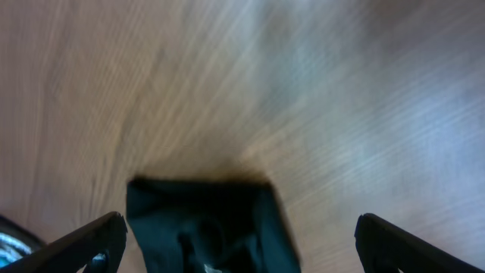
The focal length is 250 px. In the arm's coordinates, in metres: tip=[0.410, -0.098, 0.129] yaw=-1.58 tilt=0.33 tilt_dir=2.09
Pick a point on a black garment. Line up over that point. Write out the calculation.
Black garment: at (208, 226)
Spot straight below the gripper: (288, 89)
Gap right in the image: about -0.067 m
Gap up in the image: about -0.154 m
Image right, in the arm's axes = (cos(yaw), sin(yaw)) = (cos(-1.58), sin(-1.58)) = (-0.009, -1.000)
Image up, in the arm's axes = (-sin(yaw), cos(yaw)) = (1.000, -0.009)
Move = gap right * image right + gap up * image up = -0.067 * (-0.009, -1.000) + (-0.154) * (1.000, -0.009) = (-0.153, 0.068) m
New position = tip + move = (0.410, -0.098) + (-0.153, 0.068) = (0.257, -0.030) m
Distance to move = sqrt((-0.153)^2 + 0.068^2) = 0.167 m
Lined up before the move (within 0.02 m)? 0.167 >= 0.02, so no
